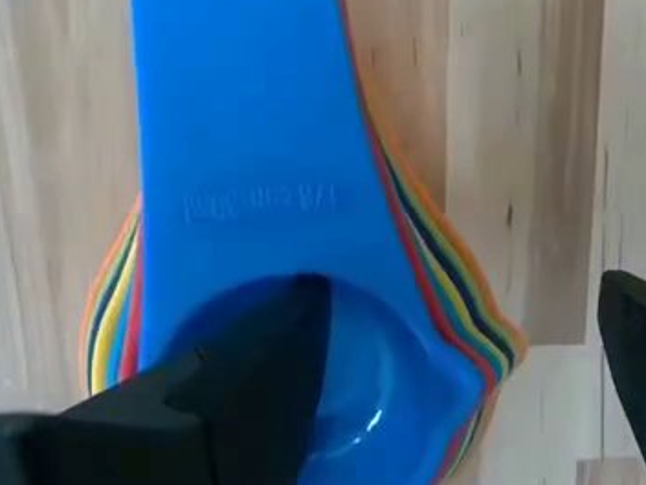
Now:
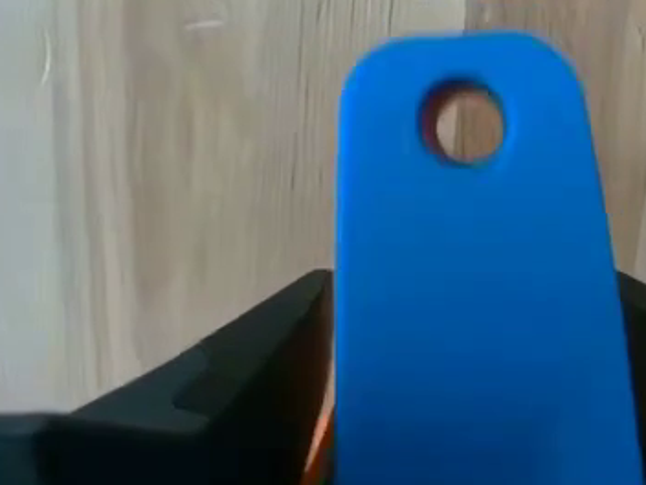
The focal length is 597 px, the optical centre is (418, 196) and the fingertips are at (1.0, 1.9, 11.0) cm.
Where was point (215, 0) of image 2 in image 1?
out of view
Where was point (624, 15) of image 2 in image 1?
out of view
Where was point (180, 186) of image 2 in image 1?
[60, 40]
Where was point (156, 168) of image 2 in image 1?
[38, 24]
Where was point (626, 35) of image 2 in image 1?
out of view
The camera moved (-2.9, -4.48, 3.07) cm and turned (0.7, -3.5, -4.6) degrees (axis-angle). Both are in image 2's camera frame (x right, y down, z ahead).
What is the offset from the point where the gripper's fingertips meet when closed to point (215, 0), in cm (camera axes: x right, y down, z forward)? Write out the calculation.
Same point in image 1: out of view, so can't triangulate
Depth by eye ≈ 12.5 cm
Right of the camera = (x - centre x) * depth / focal length = (215 - 418) * 12.5 / 597 = -4.3 cm
Down from the camera = (y - centre y) * depth / focal length = (0 - 196) * 12.5 / 597 = -4.1 cm
From the fingertips = (right, down, depth) - fingertips = (-4.3, -4.1, 12.5) - (1.0, 1.9, 11.0) = (-5.3, -6.0, 1.5) cm
Would closing now pinch that exact spot? no
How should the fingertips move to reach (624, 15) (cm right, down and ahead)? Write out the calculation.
Same point in image 1: out of view, so can't triangulate
Depth by eye ≈ 12.8 cm
Right of the camera = (x - centre x) * depth / focal length = (624 - 418) * 12.8 / 597 = 4.4 cm
Down from the camera = (y - centre y) * depth / focal length = (15 - 196) * 12.8 / 597 = -3.9 cm
From the fingertips = (right, down, depth) - fingertips = (4.4, -3.9, 12.8) - (1.0, 1.9, 11.0) = (3.4, -5.8, 1.8) cm
Would closing now pinch that exact spot? no
